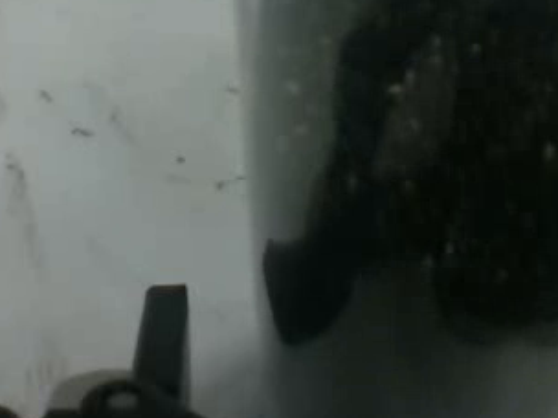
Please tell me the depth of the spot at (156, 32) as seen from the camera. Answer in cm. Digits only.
29.6
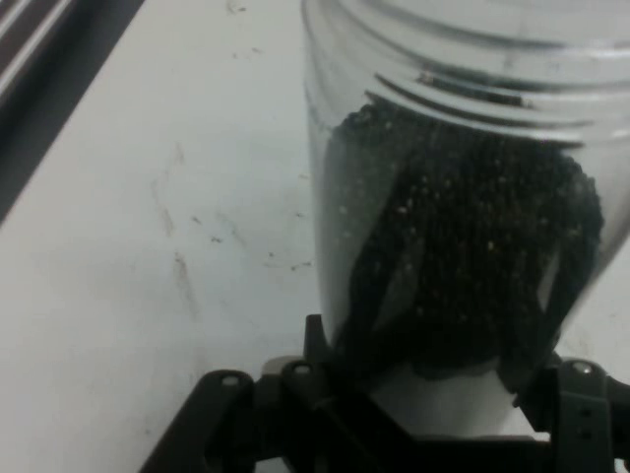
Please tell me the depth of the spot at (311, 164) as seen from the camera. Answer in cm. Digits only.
29.6
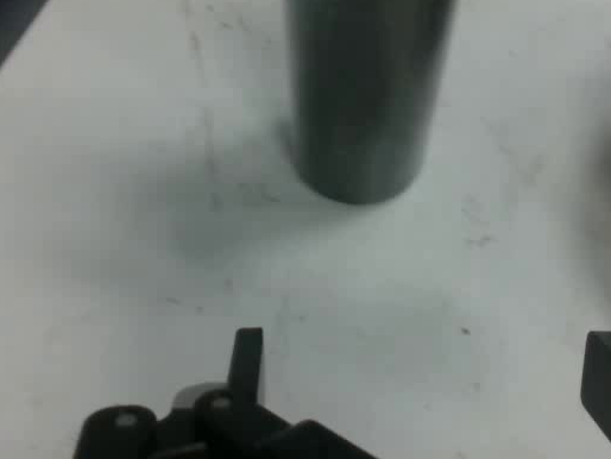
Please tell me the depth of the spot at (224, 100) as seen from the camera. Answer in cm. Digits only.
37.0
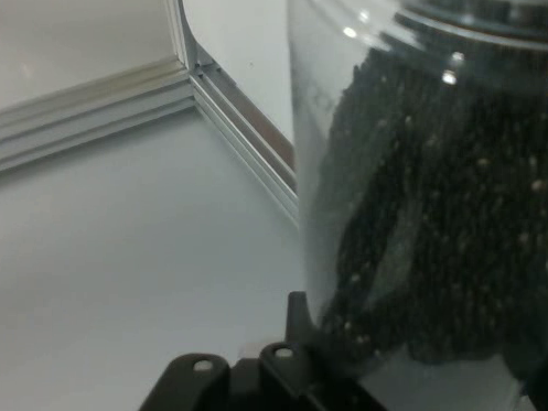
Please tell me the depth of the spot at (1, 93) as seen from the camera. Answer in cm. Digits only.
107.8
